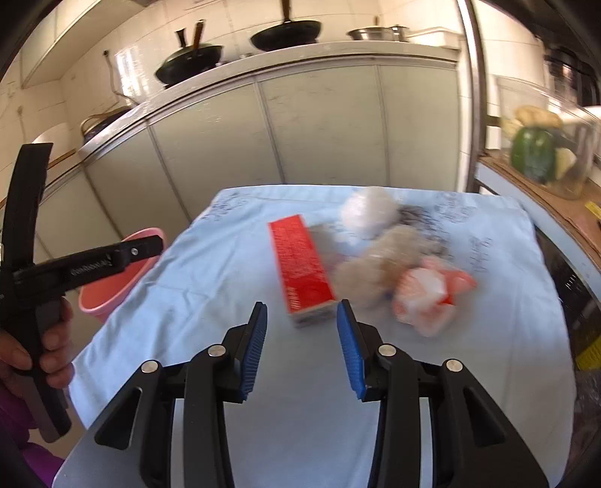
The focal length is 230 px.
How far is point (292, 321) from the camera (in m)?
0.201
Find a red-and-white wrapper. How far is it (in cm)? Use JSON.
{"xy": [428, 297], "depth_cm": 14.1}
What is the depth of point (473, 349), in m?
0.134
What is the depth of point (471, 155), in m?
0.324
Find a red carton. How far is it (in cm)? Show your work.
Location: (303, 273)
Edge pixels: (278, 274), (320, 260)
Size in the image = √((320 − 278)² + (274 − 260)²) = 44 px
Real size ≈ 4.2 cm
Distance = focal length × real size / size in the image = 230 × 4.2 / 44 = 22.0 cm
